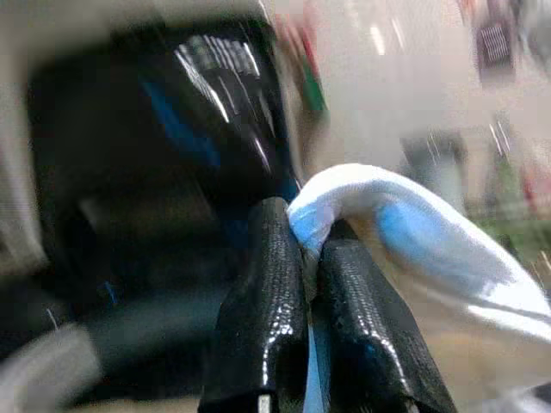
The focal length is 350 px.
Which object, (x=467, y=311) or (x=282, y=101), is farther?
(x=282, y=101)

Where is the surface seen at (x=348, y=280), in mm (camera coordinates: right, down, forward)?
(14, 15, 66)

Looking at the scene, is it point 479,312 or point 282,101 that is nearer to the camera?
point 479,312

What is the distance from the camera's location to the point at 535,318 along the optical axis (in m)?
0.088

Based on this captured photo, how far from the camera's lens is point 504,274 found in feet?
0.306

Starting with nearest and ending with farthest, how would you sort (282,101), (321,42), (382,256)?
(382,256)
(282,101)
(321,42)

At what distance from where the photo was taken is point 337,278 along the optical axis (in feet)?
0.218

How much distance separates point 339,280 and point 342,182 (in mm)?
26

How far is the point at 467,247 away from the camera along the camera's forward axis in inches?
3.60

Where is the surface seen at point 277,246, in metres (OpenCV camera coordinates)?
(0.000, 0.009, 0.071)

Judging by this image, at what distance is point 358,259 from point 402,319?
0.55 inches

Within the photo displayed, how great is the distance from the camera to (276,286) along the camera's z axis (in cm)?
6.2

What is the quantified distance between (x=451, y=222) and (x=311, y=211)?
39 millimetres

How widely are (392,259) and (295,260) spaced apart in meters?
0.036

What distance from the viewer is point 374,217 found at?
0.290ft

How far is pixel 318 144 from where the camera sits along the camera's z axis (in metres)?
0.891

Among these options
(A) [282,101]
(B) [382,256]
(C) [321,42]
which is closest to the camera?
(B) [382,256]

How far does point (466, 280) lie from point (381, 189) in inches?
1.38

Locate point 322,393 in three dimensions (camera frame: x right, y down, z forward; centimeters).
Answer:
(0.9, 3.6, 6.5)

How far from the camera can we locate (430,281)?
93 millimetres

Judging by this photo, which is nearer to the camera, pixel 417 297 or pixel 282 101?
pixel 417 297

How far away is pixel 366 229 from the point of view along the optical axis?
8.9 centimetres

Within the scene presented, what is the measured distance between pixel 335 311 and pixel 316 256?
0.015 meters
